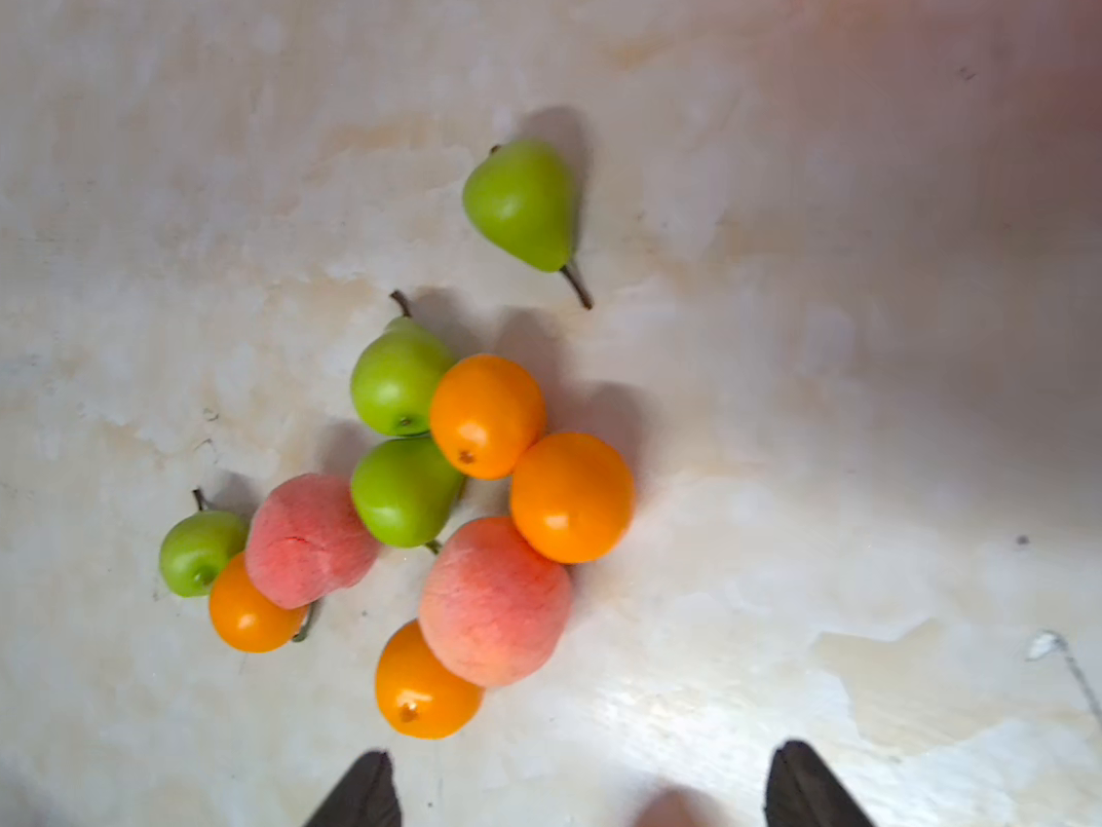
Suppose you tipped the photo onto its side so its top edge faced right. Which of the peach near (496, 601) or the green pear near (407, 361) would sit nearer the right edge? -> the green pear
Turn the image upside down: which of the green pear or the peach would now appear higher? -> the peach
